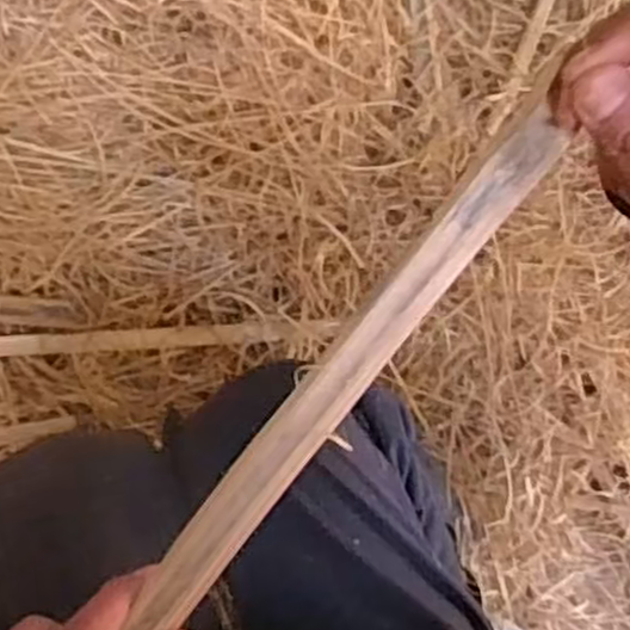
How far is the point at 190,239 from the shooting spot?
0.948 m

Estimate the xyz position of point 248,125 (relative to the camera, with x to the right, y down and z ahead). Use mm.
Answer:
(-68, -188, 936)

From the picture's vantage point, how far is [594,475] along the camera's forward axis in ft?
3.154

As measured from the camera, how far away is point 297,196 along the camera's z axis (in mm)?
952

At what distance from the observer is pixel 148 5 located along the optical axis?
90.5 cm

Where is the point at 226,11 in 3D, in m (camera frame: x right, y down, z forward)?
(-0.089, -0.298, 0.926)

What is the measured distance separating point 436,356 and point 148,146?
36.1 cm

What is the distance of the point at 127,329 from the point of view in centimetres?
91.6

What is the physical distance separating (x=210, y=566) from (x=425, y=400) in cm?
60.9

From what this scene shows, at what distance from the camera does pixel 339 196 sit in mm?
969

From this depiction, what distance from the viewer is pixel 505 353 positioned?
0.950 m

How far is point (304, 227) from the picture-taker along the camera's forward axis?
0.954 metres

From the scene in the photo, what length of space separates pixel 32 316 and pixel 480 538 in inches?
19.54

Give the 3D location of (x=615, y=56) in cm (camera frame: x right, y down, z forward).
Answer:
(10.0, -8.6, 31.8)

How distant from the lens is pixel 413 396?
94.1 centimetres

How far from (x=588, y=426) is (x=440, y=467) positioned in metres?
0.167

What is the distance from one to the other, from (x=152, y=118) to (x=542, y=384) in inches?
18.92
